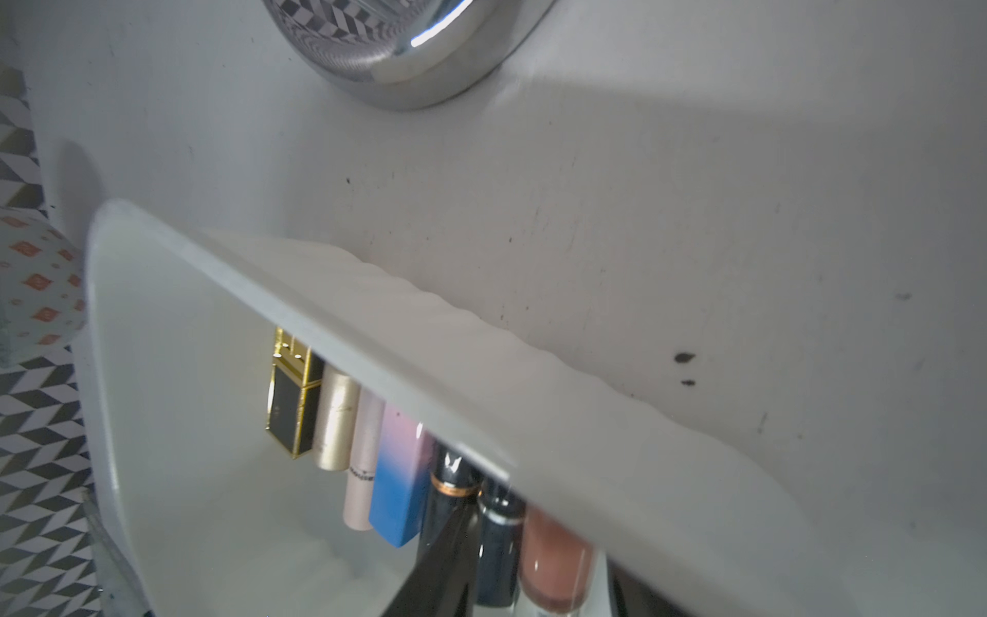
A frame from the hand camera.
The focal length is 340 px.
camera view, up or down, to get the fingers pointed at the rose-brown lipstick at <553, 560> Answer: Direction: down.
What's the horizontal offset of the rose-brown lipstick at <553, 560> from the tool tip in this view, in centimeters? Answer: Close to 0.9 cm to the right.
